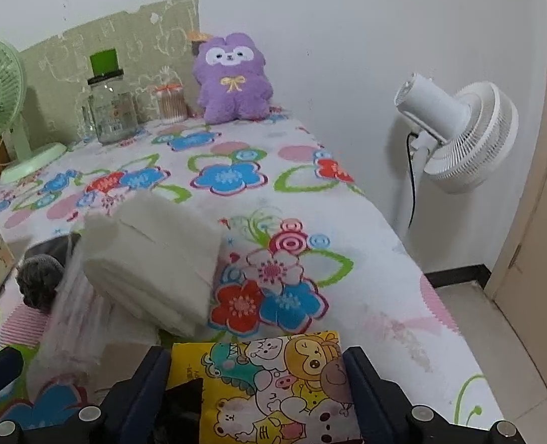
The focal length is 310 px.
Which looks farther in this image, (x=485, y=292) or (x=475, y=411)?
(x=485, y=292)

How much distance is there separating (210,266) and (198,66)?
1.646ft

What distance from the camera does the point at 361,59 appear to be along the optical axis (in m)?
0.65

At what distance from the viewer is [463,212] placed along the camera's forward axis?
944 millimetres

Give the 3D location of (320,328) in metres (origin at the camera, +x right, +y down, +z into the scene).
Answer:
(0.025, 0.057, 0.157)

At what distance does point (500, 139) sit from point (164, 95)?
0.65 m

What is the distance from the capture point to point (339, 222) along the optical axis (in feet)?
0.80

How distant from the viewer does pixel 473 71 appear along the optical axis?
2.205 feet

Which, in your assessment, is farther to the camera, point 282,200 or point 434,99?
point 434,99

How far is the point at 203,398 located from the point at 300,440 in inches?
1.46

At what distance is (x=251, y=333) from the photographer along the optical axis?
0.16m

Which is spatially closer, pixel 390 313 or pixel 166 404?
pixel 166 404

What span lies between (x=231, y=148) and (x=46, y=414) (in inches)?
14.52

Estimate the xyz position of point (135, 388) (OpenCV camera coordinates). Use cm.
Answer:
(-4.2, 4.9, 7.6)

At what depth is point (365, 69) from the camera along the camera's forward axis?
0.66m

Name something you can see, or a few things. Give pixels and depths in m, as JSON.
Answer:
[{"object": "yellow cartoon tissue pack", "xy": [272, 390], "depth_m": 0.096}, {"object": "white floor fan", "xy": [453, 129], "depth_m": 0.558}]

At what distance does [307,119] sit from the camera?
71.6 cm

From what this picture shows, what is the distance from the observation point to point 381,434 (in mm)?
65
